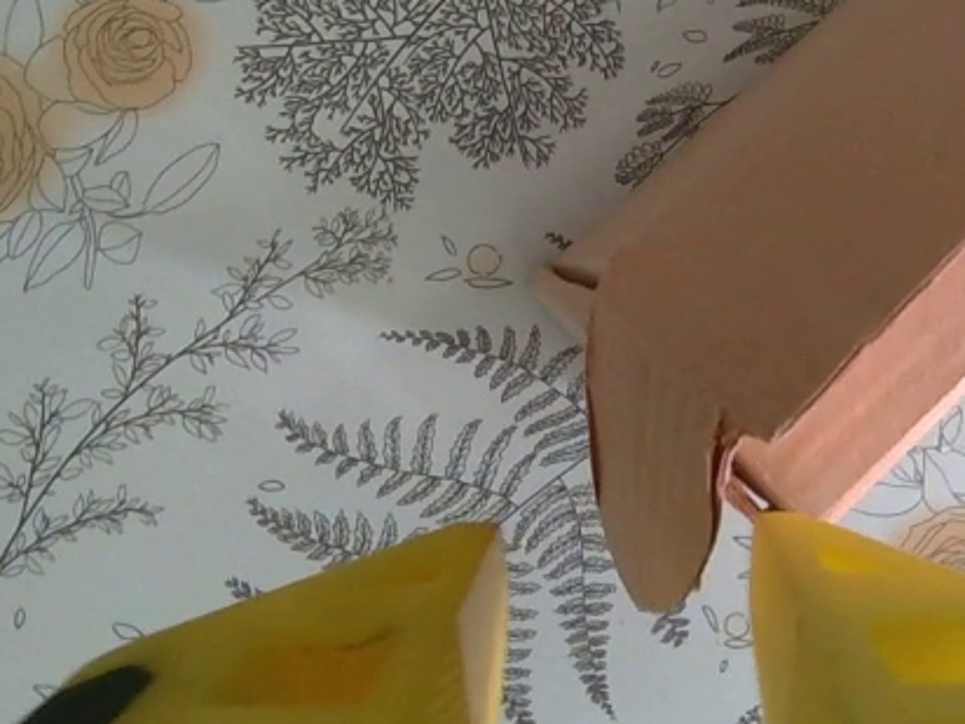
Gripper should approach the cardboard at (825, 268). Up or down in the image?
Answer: up
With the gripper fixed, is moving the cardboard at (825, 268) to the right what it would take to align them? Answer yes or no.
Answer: no
